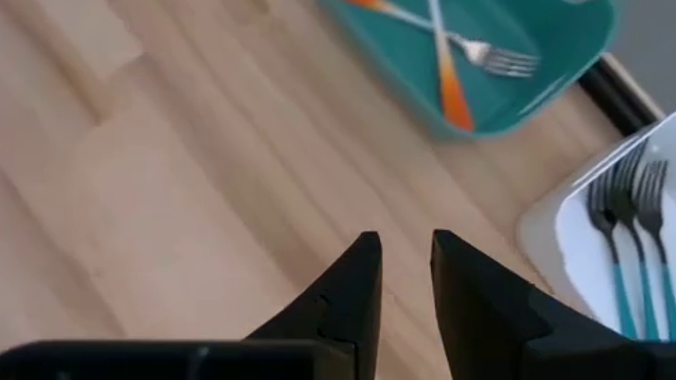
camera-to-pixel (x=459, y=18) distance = 349 mm
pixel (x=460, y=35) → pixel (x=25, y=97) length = 338 mm
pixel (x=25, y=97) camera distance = 347 mm
